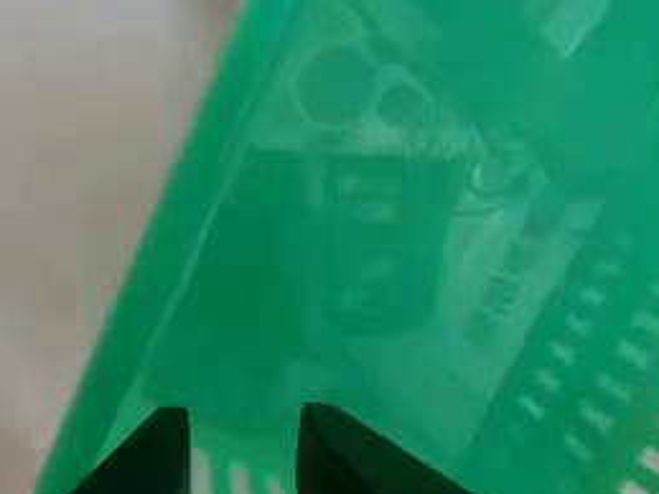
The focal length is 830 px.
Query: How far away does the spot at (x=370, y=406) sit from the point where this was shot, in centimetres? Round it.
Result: Somewhere near 14 centimetres.
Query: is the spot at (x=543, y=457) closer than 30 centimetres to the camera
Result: yep
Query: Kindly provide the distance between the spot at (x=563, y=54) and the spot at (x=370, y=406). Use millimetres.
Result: It comes to 63 millimetres.
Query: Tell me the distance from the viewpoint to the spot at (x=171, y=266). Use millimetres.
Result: I'd estimate 130 millimetres.
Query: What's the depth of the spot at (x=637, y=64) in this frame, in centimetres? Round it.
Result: Roughly 14 centimetres.
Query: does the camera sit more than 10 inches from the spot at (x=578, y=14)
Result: nope
